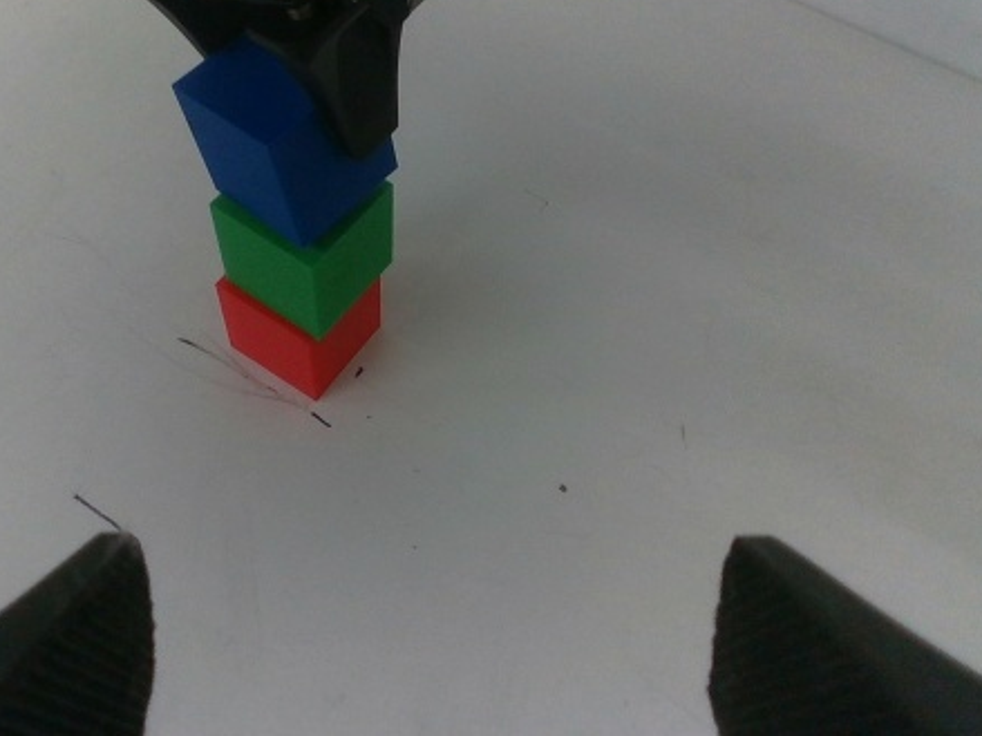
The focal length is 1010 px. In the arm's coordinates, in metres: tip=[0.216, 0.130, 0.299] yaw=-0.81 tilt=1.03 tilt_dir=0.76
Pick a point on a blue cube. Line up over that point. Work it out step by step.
Blue cube: pixel (282, 168)
Spot straight below the gripper: below the image
Gap right in the image ≈ -0.039 m
Gap up in the image ≈ 0.196 m
Image right, in the arm's axes = (cos(yaw), sin(yaw)) = (cos(-0.81), sin(-0.81)) = (0.689, -0.724)
Image up, in the arm's axes = (-sin(yaw), cos(yaw)) = (0.724, 0.689)
Move = gap right × image right + gap up × image up = -0.039 × (0.689, -0.724) + 0.196 × (0.724, 0.689) = (0.115, 0.163) m
New position = tip + move = (0.216, 0.130) + (0.115, 0.163) = (0.331, 0.293) m
Length of the move = √(0.115² + 0.163²) = 0.199 m
Lined up to begin with (within 0.02 m)? 0.199 ≥ 0.02, so no
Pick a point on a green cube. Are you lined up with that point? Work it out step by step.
Green cube: pixel (307, 280)
Spot straight below the gripper: below the image
Gap right in the image ≈ -0.035 m
Gap up in the image ≈ 0.197 m
Image right, in the arm's axes = (cos(yaw), sin(yaw)) = (cos(-0.81), sin(-0.81)) = (0.689, -0.724)
Image up, in the arm's axes = (-sin(yaw), cos(yaw)) = (0.724, 0.689)
Move = gap right × image right + gap up × image up = -0.035 × (0.689, -0.724) + 0.197 × (0.724, 0.689) = (0.119, 0.161) m
New position = tip + move = (0.216, 0.130) + (0.119, 0.161) = (0.335, 0.291) m
Length of the move = √(0.119² + 0.161²) = 0.200 m
Lined up (within 0.02 m)? 0.200 ≥ 0.02, so no
